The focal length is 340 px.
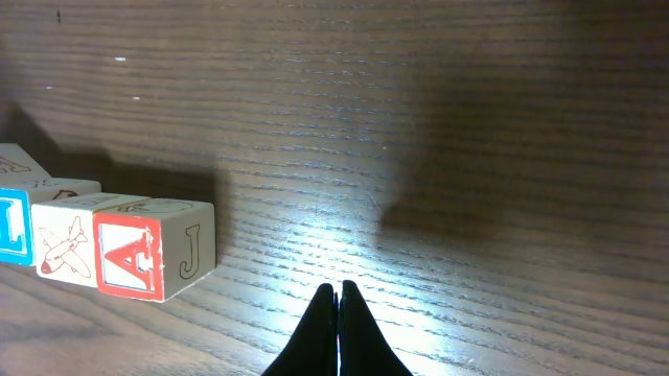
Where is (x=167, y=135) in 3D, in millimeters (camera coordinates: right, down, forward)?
(-68, -21, 140)

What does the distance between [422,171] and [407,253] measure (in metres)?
0.03

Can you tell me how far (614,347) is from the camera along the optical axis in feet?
0.34

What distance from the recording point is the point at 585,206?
102 mm

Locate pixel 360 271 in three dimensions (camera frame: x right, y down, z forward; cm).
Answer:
(1.1, 3.1, 12.4)

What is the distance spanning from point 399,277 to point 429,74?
70 millimetres

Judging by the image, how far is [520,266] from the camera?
109 mm

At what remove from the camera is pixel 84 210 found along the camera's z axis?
119 millimetres

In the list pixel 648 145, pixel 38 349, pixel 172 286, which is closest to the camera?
pixel 648 145

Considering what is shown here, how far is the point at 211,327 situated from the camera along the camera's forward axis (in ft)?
0.48

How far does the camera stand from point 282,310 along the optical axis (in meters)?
0.14

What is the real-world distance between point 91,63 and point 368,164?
0.422 ft

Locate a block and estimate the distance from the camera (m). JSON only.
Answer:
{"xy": [132, 256], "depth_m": 0.114}

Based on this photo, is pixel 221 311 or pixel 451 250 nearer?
pixel 451 250

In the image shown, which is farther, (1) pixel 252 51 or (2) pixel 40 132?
(2) pixel 40 132

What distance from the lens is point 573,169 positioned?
0.10 meters

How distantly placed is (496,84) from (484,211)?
0.04 metres

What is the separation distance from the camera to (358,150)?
11.9 centimetres
